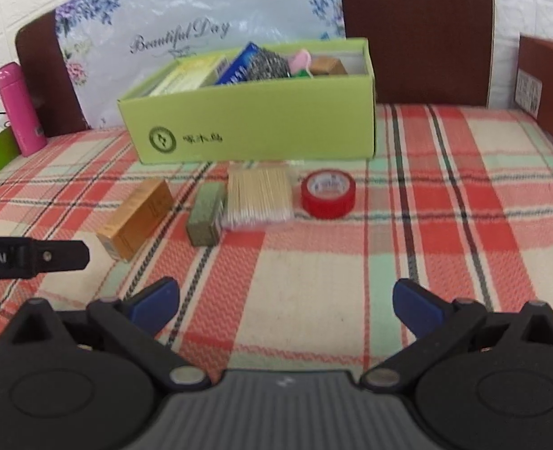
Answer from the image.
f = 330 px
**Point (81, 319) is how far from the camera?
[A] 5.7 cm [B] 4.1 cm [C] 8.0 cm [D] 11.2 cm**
[C]

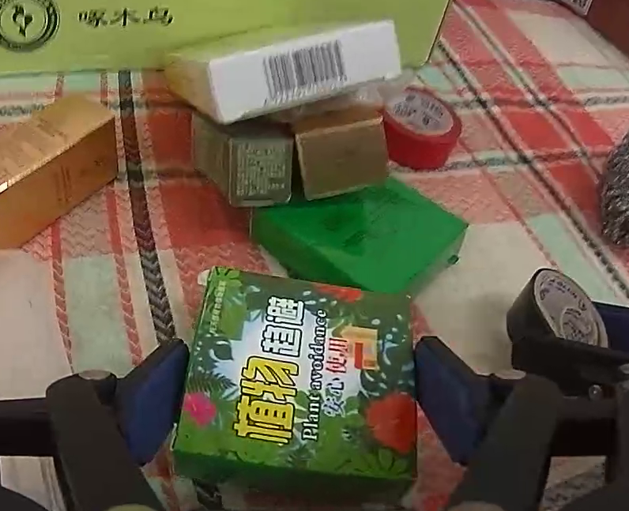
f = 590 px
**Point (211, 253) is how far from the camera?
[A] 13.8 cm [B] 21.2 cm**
[B]

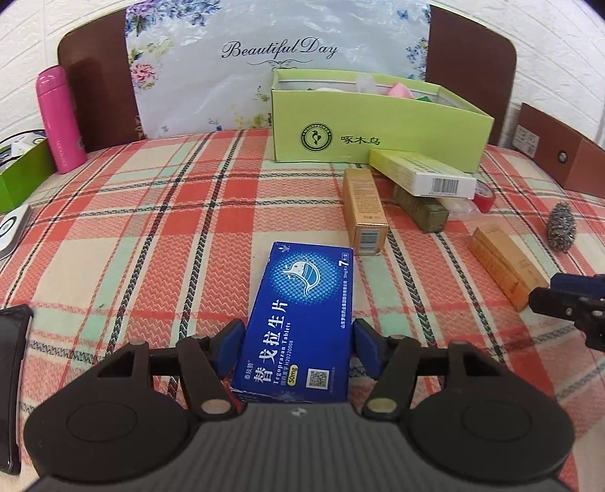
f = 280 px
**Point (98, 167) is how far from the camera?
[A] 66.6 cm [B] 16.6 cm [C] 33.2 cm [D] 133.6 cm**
[C]

